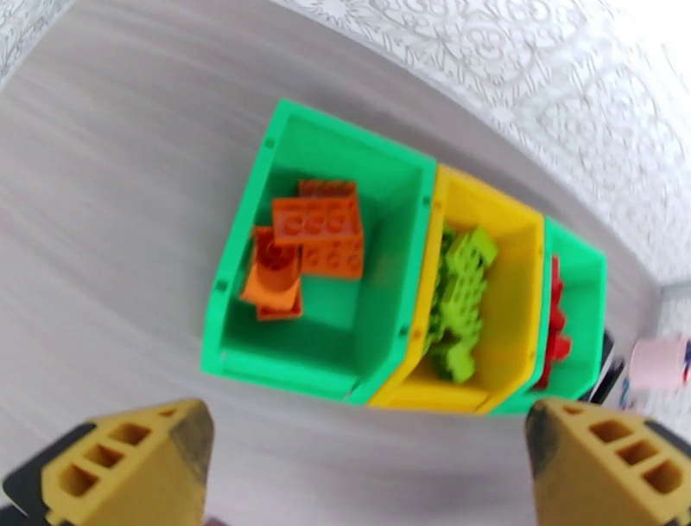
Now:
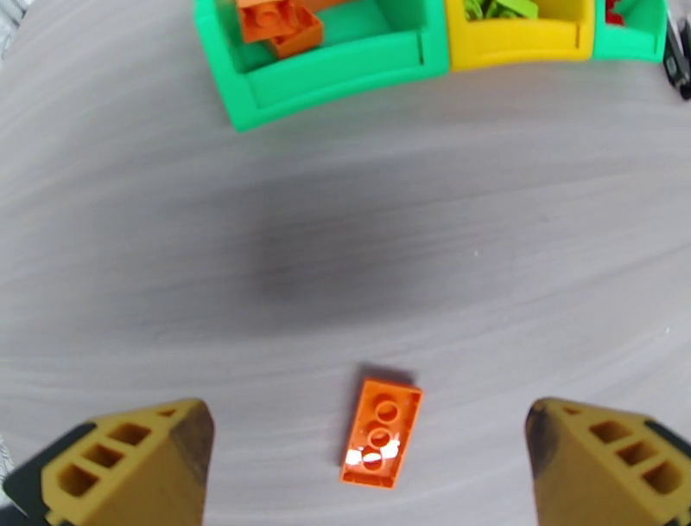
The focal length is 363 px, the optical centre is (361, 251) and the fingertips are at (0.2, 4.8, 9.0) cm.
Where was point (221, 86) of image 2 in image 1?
[204, 343]
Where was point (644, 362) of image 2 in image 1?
out of view
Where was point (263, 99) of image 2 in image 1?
[227, 369]
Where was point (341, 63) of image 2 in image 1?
[291, 378]
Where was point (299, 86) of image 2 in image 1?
[255, 375]
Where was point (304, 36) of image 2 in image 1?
[283, 315]
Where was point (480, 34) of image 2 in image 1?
[402, 393]
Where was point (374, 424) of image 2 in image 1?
out of view
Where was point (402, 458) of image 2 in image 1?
out of view
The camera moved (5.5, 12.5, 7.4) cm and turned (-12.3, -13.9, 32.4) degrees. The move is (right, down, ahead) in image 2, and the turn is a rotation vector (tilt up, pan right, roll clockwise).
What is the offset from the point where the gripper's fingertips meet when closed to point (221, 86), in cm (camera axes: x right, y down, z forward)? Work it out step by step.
Match in image 1: (204, 343)
Lens distortion: too large to triangulate
Depth ~ 15.3 cm
Right of the camera ~ -6.9 cm
Down from the camera ~ -8.0 cm
Offset = (right, down, depth) - fingertips = (-6.9, -8.0, 15.3) - (0.2, 4.8, 9.0) = (-7.1, -12.8, 6.3) cm
Between the fingers? no
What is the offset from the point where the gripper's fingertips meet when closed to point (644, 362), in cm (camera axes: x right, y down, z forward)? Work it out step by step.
Match in image 1: out of view, so can't triangulate
Depth ~ 19.8 cm
Right of the camera ~ 21.9 cm
Down from the camera ~ 8.6 cm
Offset = (right, down, depth) - fingertips = (21.9, 8.6, 19.8) - (0.2, 4.8, 9.0) = (21.7, 3.8, 10.8) cm
Between the fingers? no
